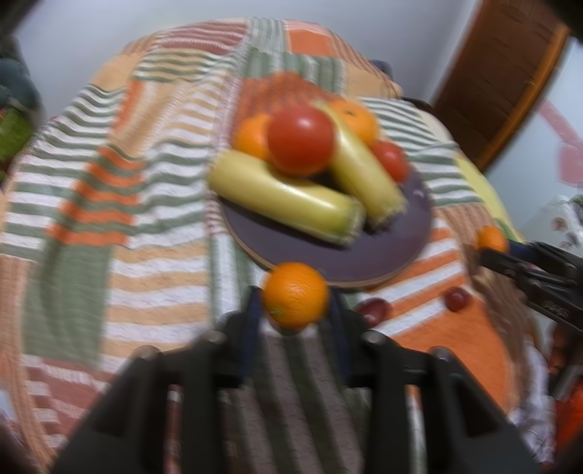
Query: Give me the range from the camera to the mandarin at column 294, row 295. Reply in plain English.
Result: It's 4.1 in away.
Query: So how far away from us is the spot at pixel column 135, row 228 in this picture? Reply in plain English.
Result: 6.6 in or so.
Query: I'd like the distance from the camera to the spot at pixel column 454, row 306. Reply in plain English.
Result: The depth is 5.8 in.
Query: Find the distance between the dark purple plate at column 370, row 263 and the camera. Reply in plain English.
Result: 6.3 in, roughly.
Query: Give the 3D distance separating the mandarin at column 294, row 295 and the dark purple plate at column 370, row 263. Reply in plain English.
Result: About 3.1 in apart.
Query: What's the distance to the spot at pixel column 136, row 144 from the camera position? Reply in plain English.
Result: Close to 8.3 in.
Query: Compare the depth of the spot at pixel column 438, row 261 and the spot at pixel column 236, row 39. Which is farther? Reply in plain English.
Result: The spot at pixel column 236, row 39 sits farther back.
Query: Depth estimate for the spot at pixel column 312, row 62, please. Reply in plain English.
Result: Its depth is about 13.2 in.
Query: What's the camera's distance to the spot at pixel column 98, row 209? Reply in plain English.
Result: I'd say 6.3 in.
